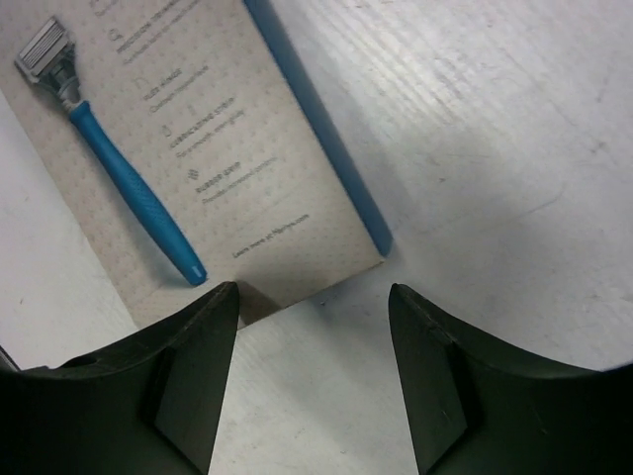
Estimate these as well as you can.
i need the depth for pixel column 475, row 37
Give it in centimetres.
From where the picture was taken, pixel column 475, row 37 is about 14 cm away.
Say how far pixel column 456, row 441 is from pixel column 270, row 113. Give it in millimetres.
As the crow flies, pixel column 456, row 441 to pixel column 270, row 113 is 108 mm.
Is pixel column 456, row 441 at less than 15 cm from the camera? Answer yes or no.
yes
